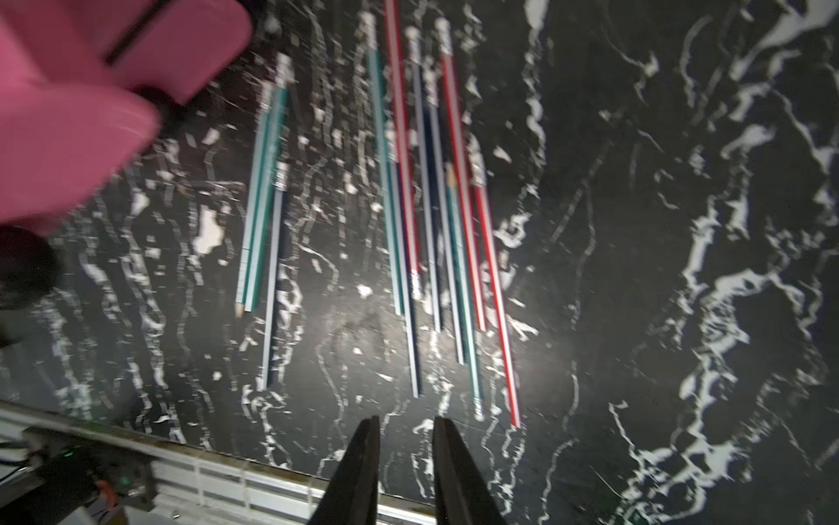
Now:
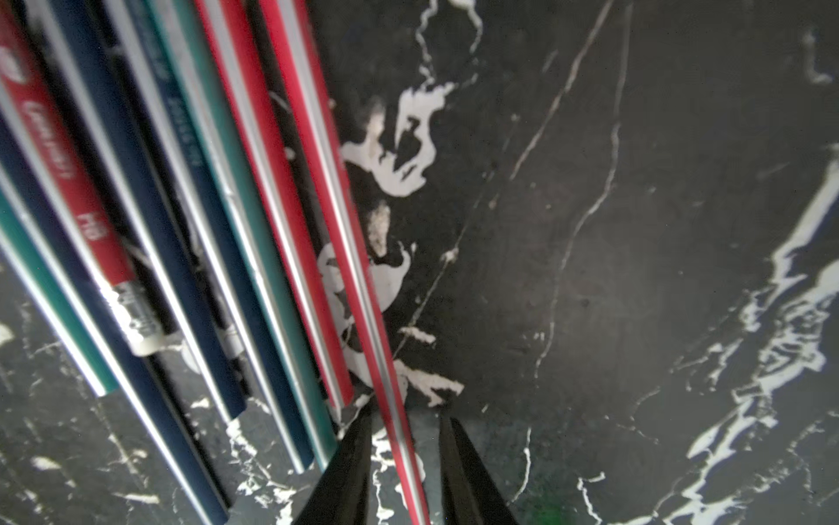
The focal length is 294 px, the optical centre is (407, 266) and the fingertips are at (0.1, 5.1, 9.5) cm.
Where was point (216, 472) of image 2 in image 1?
[419, 366]
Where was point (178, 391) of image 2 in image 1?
[417, 320]
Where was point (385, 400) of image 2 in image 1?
[502, 335]
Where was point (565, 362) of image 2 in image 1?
[587, 323]
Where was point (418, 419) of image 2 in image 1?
[515, 347]
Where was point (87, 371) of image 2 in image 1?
[396, 303]
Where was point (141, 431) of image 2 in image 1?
[400, 338]
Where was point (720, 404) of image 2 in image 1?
[689, 359]
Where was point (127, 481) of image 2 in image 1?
[383, 366]
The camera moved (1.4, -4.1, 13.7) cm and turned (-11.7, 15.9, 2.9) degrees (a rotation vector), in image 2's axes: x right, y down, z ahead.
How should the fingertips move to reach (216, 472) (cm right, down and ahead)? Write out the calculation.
Same point in image 1: (419, 366)
Lens distortion: small
With the camera's turn undone = (419, 366) rotated by (11.7, -15.9, -2.9) degrees = (341, 305)
Shift in y = 305 - 472 = -167 px
Pixels from centre = 305 - 266 = 39 px
Depth = (focal length * move down - pixels from centre * move ahead) / shift = (294 * (-4.1) - 39 * 13.7) / (-167) = (-1205.4 - 534.3) / (-167) = -1739.7 / (-167) = 10.4 cm
Right of the camera ~ -6.8 cm
Down from the camera ~ 6.8 cm
Offset = (right, down, depth) - fingertips = (-6.8, 6.8, 10.4) - (0.1, 5.1, 9.5) = (-6.9, 1.7, 0.9) cm
Between the fingers? no
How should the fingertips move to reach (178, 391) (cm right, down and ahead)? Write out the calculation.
Same point in image 1: (417, 320)
Lens distortion: small
With the camera's turn undone = (417, 320) rotated by (11.7, -15.9, -2.9) degrees = (335, 261)
Shift in x = 335 - 178 = 157 px
Pixels from centre = 335 - 407 = -72 px
Depth = (focal length * move right - pixels from centre * move ahead) / shift = (294 * 1.4 - (-72) * 13.7) / 157 = (411.6 - (-986.4)) / 157 = 1398 / 157 = 8.9 cm
Right of the camera ~ -6.9 cm
Down from the camera ~ 3.5 cm
Offset = (right, down, depth) - fingertips = (-6.9, 3.5, 8.9) - (0.1, 5.1, 9.5) = (-7.0, -1.6, -0.6) cm
Between the fingers? no
